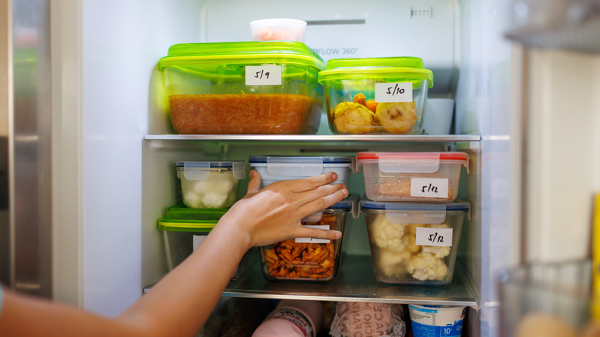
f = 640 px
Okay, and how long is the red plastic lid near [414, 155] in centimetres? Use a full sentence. Judging from the image, the red plastic lid near [414, 155] is about 15.1 cm long.
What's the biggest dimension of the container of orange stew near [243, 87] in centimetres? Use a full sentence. The real-world length of the container of orange stew near [243, 87] comes to approximately 22.2 cm.
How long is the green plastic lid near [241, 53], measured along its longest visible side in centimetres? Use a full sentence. Measured along its longest side, the green plastic lid near [241, 53] is about 22.6 cm.
